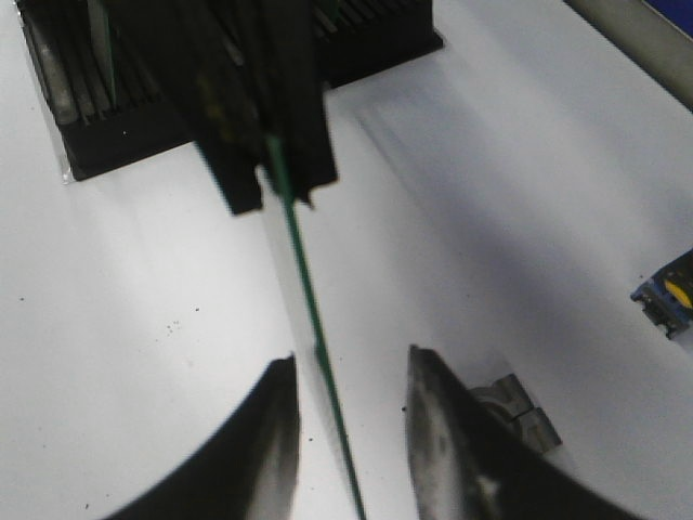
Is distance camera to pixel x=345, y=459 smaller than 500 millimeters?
Yes.
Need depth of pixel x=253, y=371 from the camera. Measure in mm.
Close to 274 millimeters.
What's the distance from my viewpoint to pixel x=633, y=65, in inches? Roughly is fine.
It's 15 inches away.
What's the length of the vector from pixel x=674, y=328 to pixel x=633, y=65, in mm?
205 millimeters or so.
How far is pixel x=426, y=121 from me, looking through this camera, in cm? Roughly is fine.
I'd estimate 36 centimeters.
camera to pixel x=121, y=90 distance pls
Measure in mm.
The depth is 323 millimeters.
